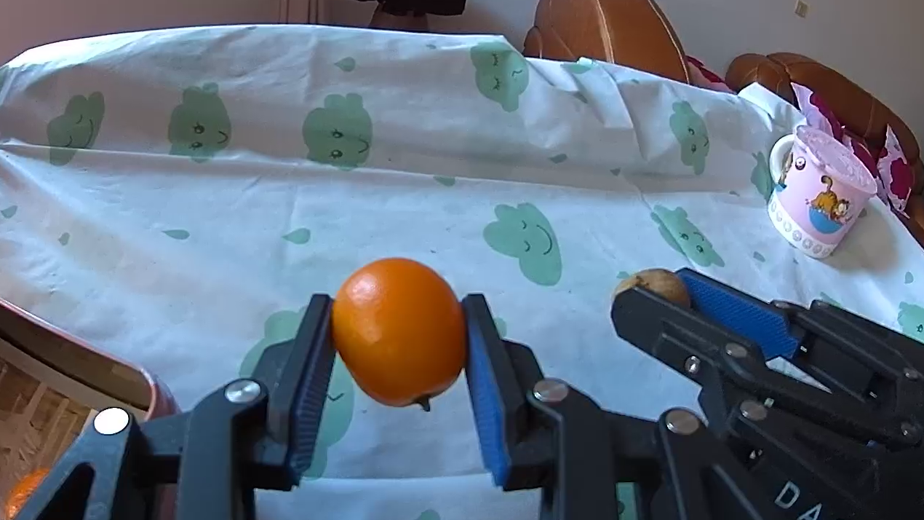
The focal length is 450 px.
1. If x runs from the photo's left edge rightward, is the orange seen at (399, 325)'s x minus the small brownish-yellow fruit seen at (658, 280)'s x negative?
yes
2. Of two statements, 'the small brownish-yellow fruit seen at (658, 280) is left of the centre' and 'the small brownish-yellow fruit seen at (658, 280) is right of the centre', which is true, the second or the first?
the second
